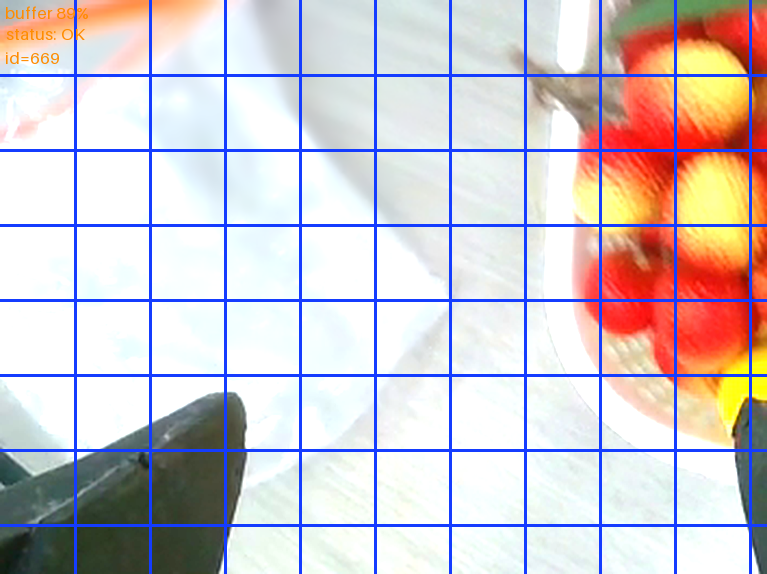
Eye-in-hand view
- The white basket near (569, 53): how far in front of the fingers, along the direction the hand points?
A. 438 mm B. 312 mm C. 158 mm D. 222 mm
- D.
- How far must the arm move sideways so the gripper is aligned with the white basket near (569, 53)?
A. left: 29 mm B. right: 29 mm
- B.
